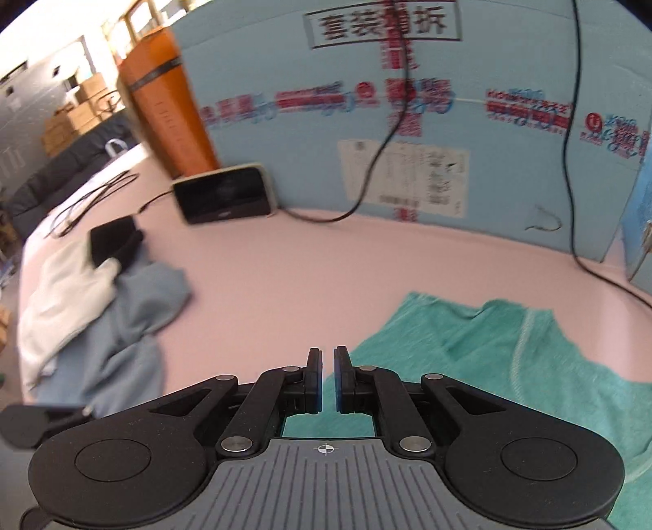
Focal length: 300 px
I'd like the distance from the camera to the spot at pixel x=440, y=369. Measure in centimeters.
19.4

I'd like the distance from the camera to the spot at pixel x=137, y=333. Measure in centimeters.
26.1

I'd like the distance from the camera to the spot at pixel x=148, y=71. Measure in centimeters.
29.7

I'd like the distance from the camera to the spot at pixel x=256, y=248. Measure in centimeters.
33.0

